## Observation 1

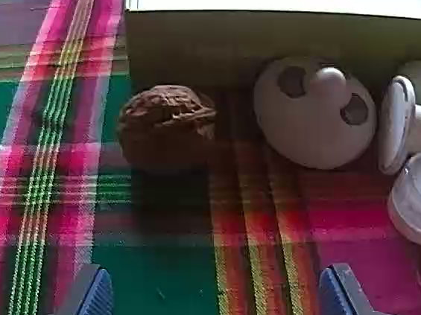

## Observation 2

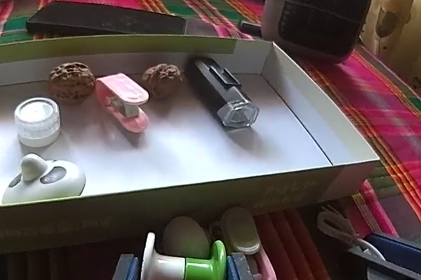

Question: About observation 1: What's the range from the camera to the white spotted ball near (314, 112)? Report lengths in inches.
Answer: 5.9

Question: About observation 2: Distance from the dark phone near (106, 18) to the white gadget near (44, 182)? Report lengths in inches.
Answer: 9.1

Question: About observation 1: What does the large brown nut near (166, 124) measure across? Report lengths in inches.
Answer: 1.2

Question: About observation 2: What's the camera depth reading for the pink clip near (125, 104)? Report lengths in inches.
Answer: 7.7

